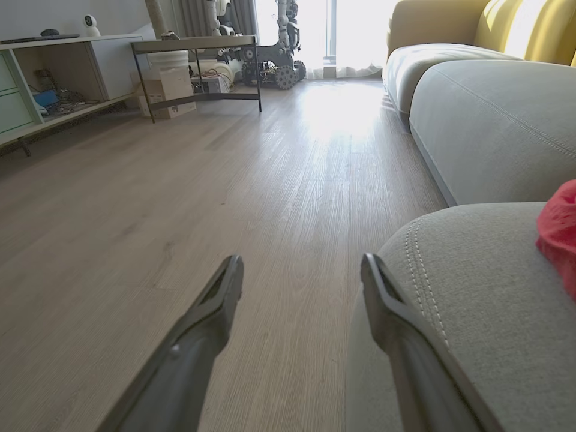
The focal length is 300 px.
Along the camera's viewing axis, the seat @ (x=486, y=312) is 6.9 in out.
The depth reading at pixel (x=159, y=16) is 95.4 in.
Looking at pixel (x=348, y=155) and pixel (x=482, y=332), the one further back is pixel (x=348, y=155).
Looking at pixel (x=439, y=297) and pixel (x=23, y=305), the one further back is pixel (x=23, y=305).
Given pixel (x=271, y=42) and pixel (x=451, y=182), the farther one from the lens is pixel (x=271, y=42).
